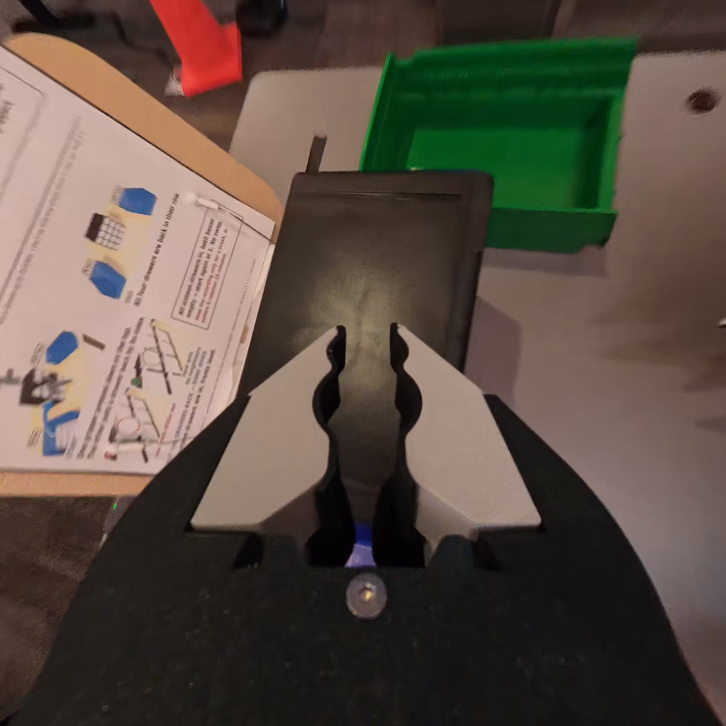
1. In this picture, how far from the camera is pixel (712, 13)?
1092 millimeters.
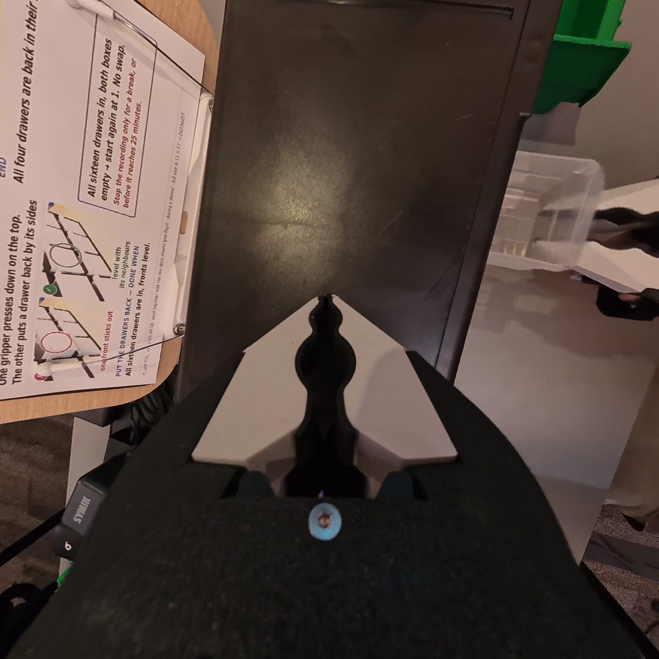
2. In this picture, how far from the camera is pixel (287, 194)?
149 millimeters.
